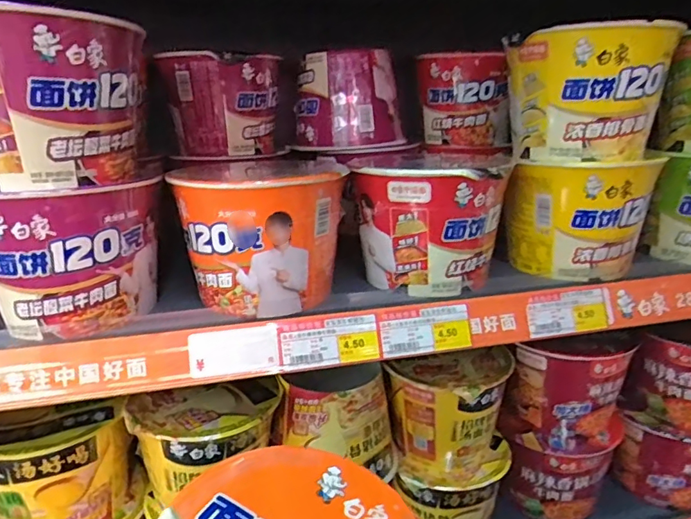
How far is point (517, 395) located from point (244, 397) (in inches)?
12.36

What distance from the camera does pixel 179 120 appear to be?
0.57 metres

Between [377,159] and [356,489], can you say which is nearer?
[356,489]

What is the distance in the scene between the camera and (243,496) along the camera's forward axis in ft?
0.82

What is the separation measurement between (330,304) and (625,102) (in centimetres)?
29.2

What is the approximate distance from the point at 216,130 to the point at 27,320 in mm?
288

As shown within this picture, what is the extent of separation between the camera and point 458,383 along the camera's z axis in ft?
1.52

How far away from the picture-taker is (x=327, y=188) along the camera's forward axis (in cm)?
37.9

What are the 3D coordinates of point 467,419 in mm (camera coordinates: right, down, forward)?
(117, 153, 482)

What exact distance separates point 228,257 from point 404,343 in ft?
0.51

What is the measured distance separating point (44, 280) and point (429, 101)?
48.2cm

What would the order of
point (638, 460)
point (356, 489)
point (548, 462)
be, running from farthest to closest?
point (638, 460)
point (548, 462)
point (356, 489)

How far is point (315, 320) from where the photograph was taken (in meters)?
0.39

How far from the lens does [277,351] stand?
385 millimetres

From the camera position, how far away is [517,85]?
453 millimetres

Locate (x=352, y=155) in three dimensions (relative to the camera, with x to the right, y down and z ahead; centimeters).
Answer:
(0.9, -12.3, 59.9)

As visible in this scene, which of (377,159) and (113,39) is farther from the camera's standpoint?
(377,159)

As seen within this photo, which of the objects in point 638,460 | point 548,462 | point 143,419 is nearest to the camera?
point 143,419

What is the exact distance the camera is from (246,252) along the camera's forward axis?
0.37m

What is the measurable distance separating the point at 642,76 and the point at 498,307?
0.21m

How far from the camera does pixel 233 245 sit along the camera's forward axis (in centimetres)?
36.9

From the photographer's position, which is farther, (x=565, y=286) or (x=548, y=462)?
(x=548, y=462)

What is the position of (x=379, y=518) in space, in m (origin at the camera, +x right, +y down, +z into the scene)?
(0.018, 0.135, 0.263)
